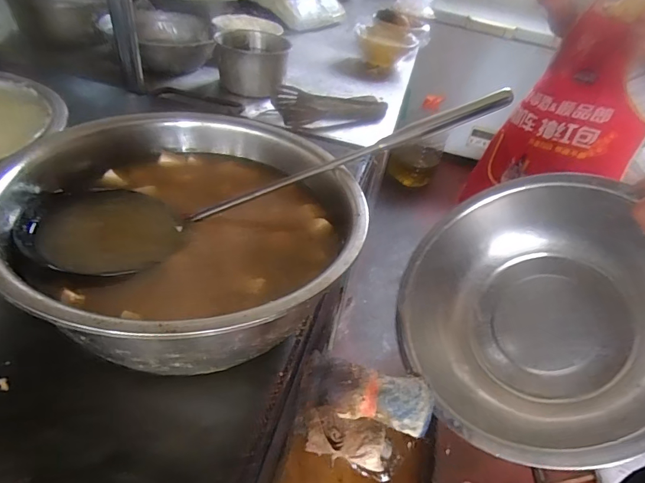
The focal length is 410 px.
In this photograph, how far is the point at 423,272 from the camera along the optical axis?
0.603 metres

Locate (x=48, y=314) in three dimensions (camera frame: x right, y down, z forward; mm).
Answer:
(-144, 39, 222)

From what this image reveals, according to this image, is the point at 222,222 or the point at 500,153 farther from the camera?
the point at 500,153

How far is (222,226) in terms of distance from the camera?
1.179 feet

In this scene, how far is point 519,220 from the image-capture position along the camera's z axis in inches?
22.48

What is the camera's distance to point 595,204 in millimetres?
498

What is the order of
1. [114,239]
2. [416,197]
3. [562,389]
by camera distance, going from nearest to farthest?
[114,239] → [562,389] → [416,197]

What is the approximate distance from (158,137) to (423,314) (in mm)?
417

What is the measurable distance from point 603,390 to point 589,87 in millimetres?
867

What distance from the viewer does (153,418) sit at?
0.300 metres

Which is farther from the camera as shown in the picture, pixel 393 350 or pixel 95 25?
pixel 393 350

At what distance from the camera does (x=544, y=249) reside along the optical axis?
57.0cm

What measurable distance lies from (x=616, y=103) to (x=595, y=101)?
0.047 meters

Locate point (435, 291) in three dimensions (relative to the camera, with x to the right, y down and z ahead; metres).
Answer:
(0.168, 0.075, 0.604)

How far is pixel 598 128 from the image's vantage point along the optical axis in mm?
1016

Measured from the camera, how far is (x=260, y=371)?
33.8cm

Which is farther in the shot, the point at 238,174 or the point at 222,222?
the point at 238,174

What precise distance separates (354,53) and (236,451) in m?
1.130

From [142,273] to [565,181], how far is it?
1.625 ft

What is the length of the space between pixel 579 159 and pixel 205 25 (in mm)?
993

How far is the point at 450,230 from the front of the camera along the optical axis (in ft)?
1.948

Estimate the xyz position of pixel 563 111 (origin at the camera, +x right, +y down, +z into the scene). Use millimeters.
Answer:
(637, -343, 1069)

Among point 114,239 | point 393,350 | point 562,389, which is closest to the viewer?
point 114,239
